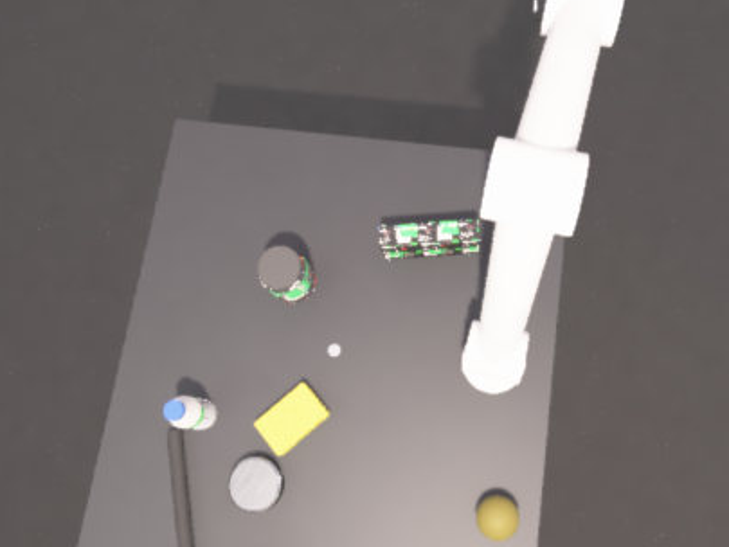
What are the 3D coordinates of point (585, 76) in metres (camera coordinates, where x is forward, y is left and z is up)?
(0.788, -0.228, 0.203)

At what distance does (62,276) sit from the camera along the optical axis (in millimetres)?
2403

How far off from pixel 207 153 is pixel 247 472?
568 mm

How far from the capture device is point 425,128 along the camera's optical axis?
2357mm

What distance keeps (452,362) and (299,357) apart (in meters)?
0.257

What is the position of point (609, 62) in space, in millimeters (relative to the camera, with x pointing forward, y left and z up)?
(2328, -746, 644)

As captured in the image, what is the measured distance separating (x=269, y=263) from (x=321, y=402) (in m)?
0.249

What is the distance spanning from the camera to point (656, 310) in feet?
7.065

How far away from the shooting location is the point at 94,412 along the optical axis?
229.9 centimetres

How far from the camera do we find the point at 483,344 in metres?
1.078

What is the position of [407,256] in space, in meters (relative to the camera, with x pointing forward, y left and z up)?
(1.341, -0.074, 0.029)

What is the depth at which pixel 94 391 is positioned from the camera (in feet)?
7.588

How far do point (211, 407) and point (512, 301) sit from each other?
0.625 meters

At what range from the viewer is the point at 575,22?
831 millimetres

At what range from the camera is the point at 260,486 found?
127.2cm

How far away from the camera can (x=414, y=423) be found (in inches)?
50.99
